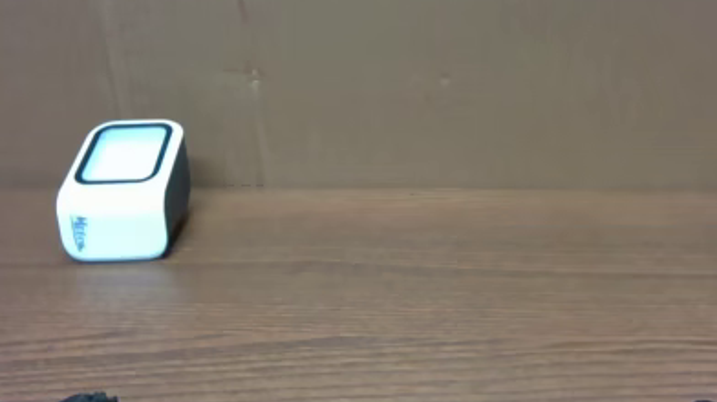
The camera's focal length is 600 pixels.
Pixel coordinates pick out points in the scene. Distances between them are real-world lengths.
Q: Estimate the distance that separates the spot at pixel <229, 359> and the spot at pixel <438, 200>. Roughly is fine.
A: 11 in
Q: Tell me the distance between the camera and the spot at pixel <48, 198>. Roughly is fine.
A: 26 in
Q: Say how far the spot at pixel <64, 11> is from the spot at pixel <48, 198>. Roughly is fine.
A: 8 in
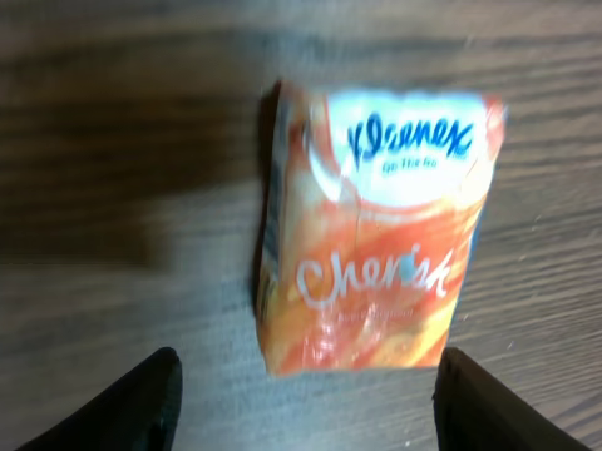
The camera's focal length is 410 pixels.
Q: Estimate the distance that separates the spot at pixel <317, 24> and the spot at pixel <90, 300>. Roughly is fine.
A: 4 in
Q: Tell me the distance between the camera and the spot at pixel <453, 173>. Roughly is fine.
A: 4 in
Q: Say how far the spot at pixel <400, 162> is from the spot at pixel <193, 368>. Roughly is fine.
A: 4 in
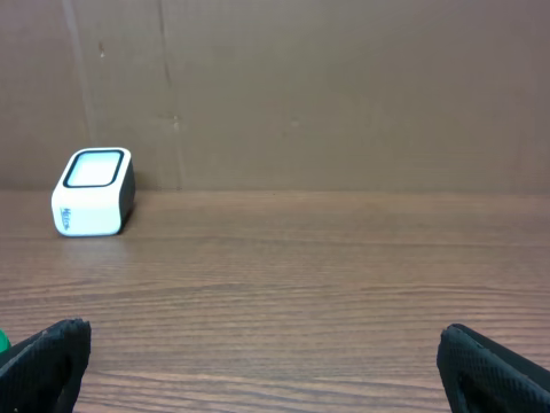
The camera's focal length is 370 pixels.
Q: Estimate the distance that separates the spot at pixel <353, 77> and the spot at pixel <317, 357>. Roughly is fine.
A: 16 in
Q: Tell me the distance between the camera and the spot at pixel <507, 228>. Roughly is fine.
A: 20 in
Q: Say how far the spot at pixel <510, 311> is from the spot at pixel <507, 228>. Roughly is fine.
A: 7 in
